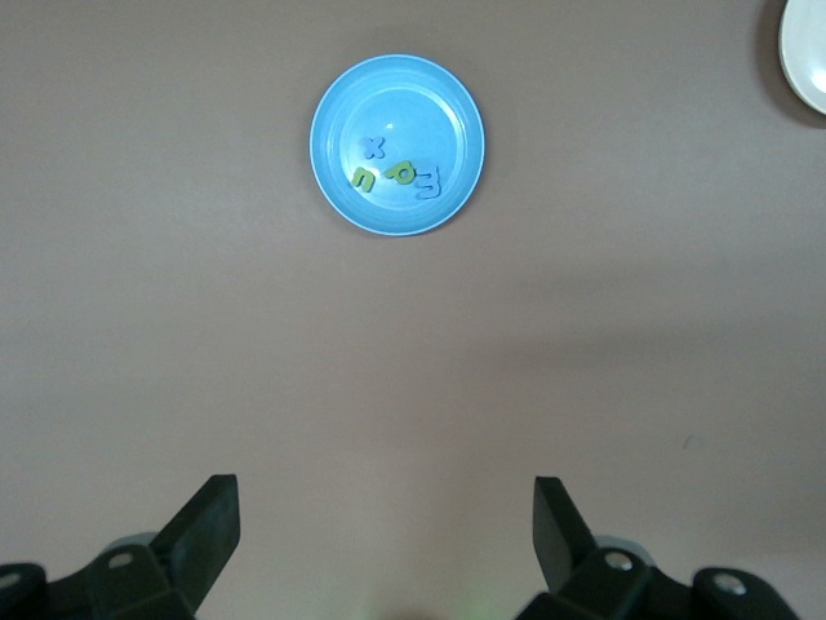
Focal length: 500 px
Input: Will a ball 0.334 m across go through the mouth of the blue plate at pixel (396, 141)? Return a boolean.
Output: false
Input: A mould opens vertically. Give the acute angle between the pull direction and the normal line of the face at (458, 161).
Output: 23°
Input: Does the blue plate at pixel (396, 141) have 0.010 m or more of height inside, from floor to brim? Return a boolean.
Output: true
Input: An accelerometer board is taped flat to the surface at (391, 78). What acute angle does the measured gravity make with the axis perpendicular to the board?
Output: 21°
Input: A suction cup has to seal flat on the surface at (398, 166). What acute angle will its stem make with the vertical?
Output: 2°
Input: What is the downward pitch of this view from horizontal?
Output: 81°
